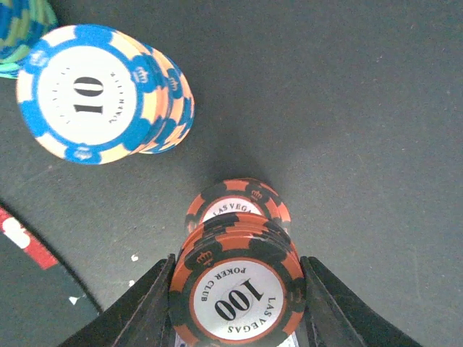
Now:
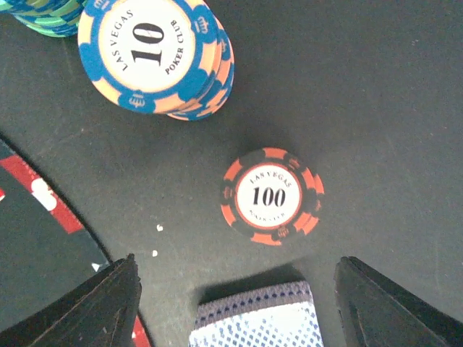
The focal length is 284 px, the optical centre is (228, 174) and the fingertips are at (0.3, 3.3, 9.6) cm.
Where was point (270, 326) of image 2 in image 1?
out of view
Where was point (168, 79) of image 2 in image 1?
[111, 130]
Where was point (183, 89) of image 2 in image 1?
[127, 139]
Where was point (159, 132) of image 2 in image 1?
[126, 165]
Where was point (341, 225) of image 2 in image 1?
[313, 240]
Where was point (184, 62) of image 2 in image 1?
[127, 112]
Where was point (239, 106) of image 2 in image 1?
[203, 134]
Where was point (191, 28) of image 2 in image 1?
[131, 79]
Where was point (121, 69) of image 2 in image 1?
[65, 123]
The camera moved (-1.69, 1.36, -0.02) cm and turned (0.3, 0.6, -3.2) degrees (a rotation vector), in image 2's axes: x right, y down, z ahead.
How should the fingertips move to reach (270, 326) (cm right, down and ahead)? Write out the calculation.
Match in image 1: out of view, so can't triangulate
Depth: about 13.7 cm
Right of the camera = (x - centre x) * depth / focal length = (270 - 228) * 13.7 / 284 = 2.0 cm
Down from the camera = (y - centre y) * depth / focal length = (326 - 174) * 13.7 / 284 = 7.3 cm
Offset = (right, down, depth) - fingertips = (2.0, 7.3, 13.7) - (0.3, 3.3, 9.6) = (1.7, 4.0, 4.1) cm
Between the fingers? no
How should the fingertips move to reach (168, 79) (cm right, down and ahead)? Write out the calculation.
Match in image 1: (111, 130)
Lens distortion: small
Corrected for the turn = (111, 130) rotated by (-0.3, -0.6, 3.2) degrees = (110, 125)
Parallax in x = 110 - 168 = -58 px
Pixels from centre = 110 - 228 = -118 px
Depth = (focal length * move right - pixels from centre * move ahead) / parallax = (284 * (-1.69) - (-118) * (-0.02)) / (-58) = (-479.96 - 2.36) / (-58) = -482.32 / (-58) = 8.3 cm
Right of the camera = (x - centre x) * depth / focal length = (168 - 228) * 8.3 / 284 = -1.8 cm
Down from the camera = (y - centre y) * depth / focal length = (79 - 174) * 8.3 / 284 = -2.8 cm
Offset = (right, down, depth) - fingertips = (-1.8, -2.8, 8.3) - (0.3, 3.3, 9.6) = (-2.1, -6.1, -1.3) cm
Between the fingers? no
